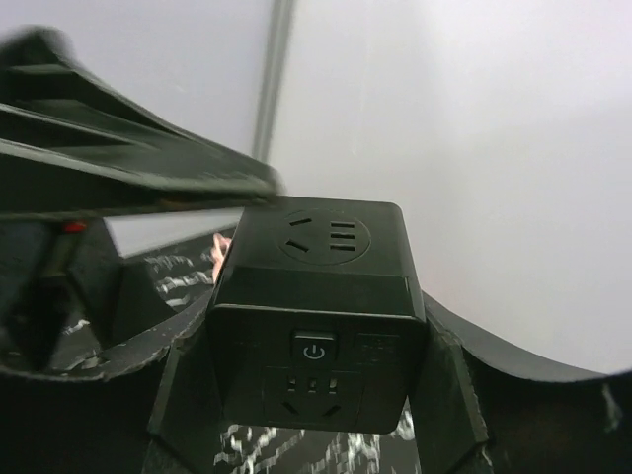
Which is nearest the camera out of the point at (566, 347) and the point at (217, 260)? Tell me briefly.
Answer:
The closer one is the point at (566, 347).
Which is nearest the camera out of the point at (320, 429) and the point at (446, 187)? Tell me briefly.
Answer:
The closer one is the point at (320, 429).
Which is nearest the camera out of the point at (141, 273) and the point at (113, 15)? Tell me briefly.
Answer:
The closer one is the point at (141, 273).
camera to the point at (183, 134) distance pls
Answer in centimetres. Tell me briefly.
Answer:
About 10.2 cm from the camera.
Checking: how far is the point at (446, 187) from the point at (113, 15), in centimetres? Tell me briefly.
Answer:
My estimate is 54.7 cm.
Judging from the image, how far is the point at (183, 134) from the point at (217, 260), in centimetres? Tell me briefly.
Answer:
That's roughly 62.1 cm.
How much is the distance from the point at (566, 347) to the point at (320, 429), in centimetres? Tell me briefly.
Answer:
It comes to 56.7 cm.
